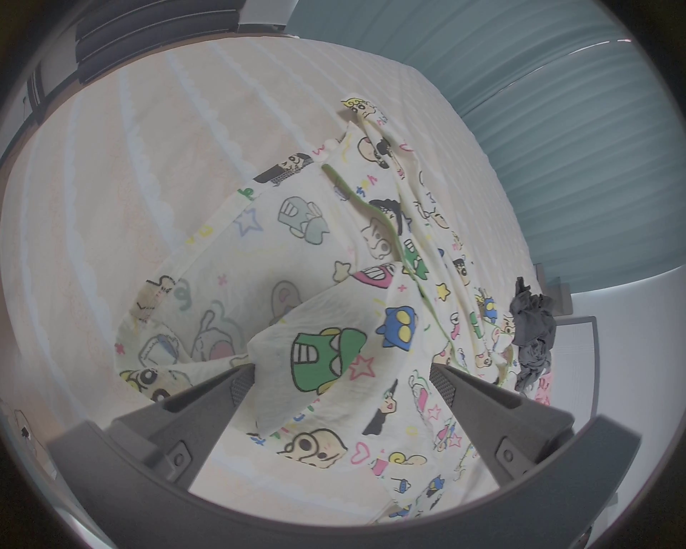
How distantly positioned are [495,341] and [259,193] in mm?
379

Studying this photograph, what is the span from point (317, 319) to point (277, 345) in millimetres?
29

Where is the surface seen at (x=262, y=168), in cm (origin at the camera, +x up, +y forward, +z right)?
(9.4, 14.3, -7.1)

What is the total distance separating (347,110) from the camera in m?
0.218

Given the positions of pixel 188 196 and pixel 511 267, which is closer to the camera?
pixel 188 196

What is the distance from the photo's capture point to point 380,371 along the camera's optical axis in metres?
0.123

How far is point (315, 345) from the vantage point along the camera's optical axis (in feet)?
0.338

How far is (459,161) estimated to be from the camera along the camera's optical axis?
0.409 metres

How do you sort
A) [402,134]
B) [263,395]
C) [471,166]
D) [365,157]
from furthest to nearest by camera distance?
[471,166] > [402,134] > [365,157] > [263,395]

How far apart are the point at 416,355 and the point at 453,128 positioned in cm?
77.6

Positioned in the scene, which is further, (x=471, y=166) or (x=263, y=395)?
(x=471, y=166)

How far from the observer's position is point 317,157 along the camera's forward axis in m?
0.173

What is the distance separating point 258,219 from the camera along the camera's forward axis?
131 millimetres

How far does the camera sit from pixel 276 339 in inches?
3.85

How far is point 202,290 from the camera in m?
0.104

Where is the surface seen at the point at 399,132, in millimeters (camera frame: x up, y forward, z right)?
(256, 275, 103)

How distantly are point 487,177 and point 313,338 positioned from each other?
88.2 centimetres

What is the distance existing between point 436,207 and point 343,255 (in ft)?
0.611

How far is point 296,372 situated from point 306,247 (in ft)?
0.301

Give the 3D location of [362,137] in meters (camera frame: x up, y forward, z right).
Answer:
(0.143, 0.166, 0.021)

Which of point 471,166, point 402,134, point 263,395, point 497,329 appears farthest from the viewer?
point 471,166

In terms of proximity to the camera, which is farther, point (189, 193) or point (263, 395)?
point (189, 193)

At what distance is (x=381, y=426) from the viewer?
0.138 meters
